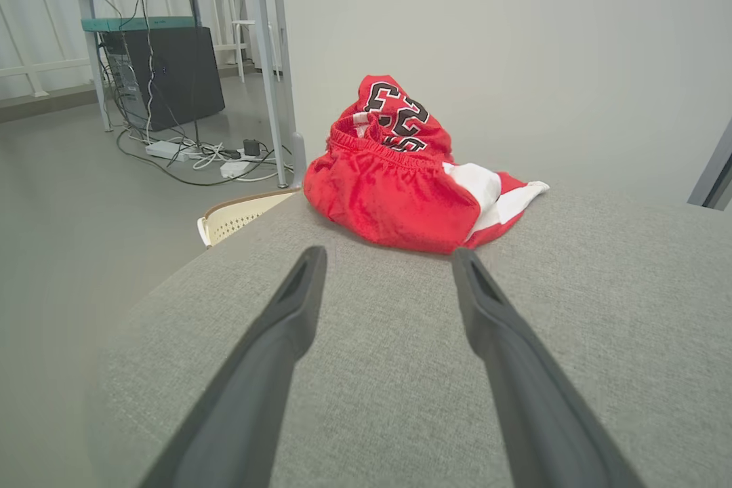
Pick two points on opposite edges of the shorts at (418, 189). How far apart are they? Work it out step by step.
Physical size: about 20.5 cm
Edges: (330, 128), (493, 240)
Size in the image = sqrt((493 - 330)^2 + (240 - 128)^2) = 198 px
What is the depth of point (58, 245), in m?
1.006
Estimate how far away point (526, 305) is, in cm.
23.9
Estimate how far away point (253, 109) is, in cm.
206.3
